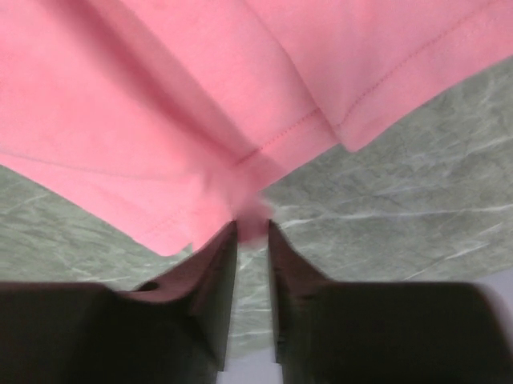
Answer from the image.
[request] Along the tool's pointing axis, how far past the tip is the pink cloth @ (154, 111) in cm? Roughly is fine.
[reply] 3
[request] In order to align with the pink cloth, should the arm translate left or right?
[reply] left
